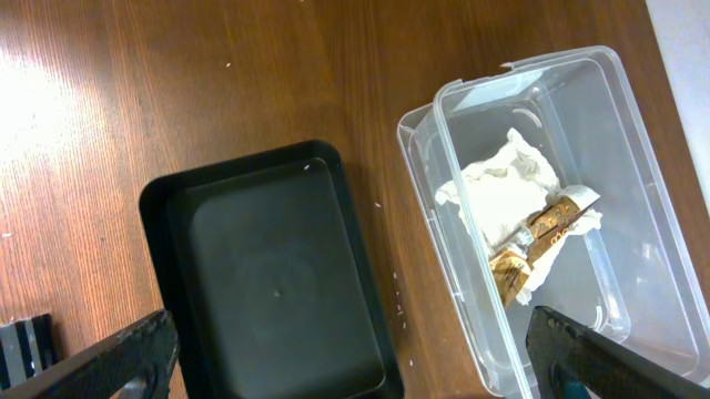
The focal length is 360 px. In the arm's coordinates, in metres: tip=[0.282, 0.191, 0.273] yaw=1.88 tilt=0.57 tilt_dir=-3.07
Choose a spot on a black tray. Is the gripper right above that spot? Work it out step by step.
Black tray: pixel (264, 273)
Spot straight below the gripper: (314, 258)
Offset right in the image ≈ -0.050 m
Offset up in the image ≈ -0.015 m
Image right, in the arm's axes = (cos(yaw), sin(yaw)) = (cos(1.88), sin(1.88)) = (-0.304, 0.953)
Image up, in the arm's axes = (-sin(yaw), cos(yaw)) = (-0.953, -0.304)
Move = offset right × image right + offset up × image up = -0.050 × (-0.304, 0.953) + (-0.015) × (-0.953, -0.304) = (0.029, -0.043) m
Goal = tip + move = (0.282, 0.191) + (0.029, -0.043) = (0.311, 0.148) m
Distance to move = √(0.029² + (-0.043)²) = 0.052 m
Lined up (within 0.02 m)? 0.052 ≥ 0.02, so no
